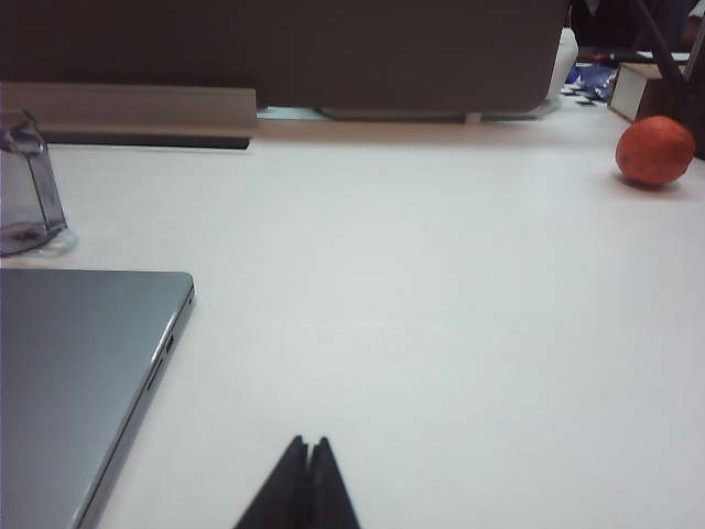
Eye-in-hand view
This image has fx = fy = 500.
Input: how far left or right do the fingers have to go to be in line with the laptop at 76,364
Output: Left 15.2 centimeters.
Input: What about the cup at 25,182, within 17 centimeters of the jaw tips?
Output: No.
Input: The laptop at 76,364: still ahead of the fingertips after they advance 32 centimeters in the direction they face?
Output: No.
